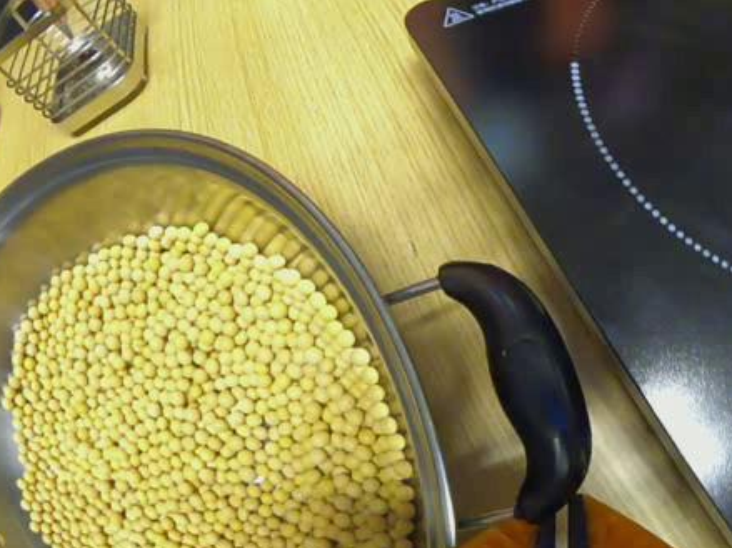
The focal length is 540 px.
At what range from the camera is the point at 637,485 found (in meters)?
0.160

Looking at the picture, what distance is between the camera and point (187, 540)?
19.9 cm

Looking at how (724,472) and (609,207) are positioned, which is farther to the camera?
(609,207)

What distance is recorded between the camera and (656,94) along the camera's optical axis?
15.5 centimetres

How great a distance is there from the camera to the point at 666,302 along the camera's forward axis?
0.438 feet

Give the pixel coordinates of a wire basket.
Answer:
(65,52)

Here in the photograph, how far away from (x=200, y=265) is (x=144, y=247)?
0.123 ft

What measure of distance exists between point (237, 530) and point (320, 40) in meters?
0.285

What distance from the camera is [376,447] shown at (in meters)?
0.183

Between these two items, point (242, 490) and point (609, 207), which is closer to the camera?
point (609, 207)

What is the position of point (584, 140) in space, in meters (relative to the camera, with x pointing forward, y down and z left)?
(0.158, -0.050, -0.069)

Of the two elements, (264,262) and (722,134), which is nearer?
(722,134)

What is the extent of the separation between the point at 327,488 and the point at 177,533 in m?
0.084

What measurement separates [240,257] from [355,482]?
111mm

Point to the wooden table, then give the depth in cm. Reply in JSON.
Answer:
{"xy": [340, 52], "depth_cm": 27.8}

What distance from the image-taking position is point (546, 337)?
119 mm

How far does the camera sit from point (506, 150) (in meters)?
0.167

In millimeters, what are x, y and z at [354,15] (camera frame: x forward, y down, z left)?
(288, -173, 18)

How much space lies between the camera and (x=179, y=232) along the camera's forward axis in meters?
0.237
